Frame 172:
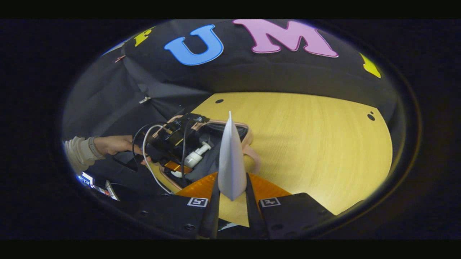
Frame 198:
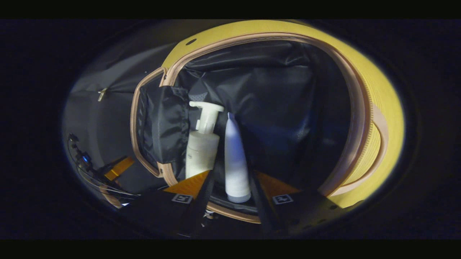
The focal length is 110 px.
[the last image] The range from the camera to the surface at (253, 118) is 15.7 cm.
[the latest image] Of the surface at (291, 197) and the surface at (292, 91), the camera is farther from the surface at (292, 91).
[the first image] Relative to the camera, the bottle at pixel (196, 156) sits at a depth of 35.1 cm.
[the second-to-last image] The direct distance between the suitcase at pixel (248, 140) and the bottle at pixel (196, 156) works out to 18.4 cm.
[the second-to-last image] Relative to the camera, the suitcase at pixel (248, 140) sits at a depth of 34.6 cm.
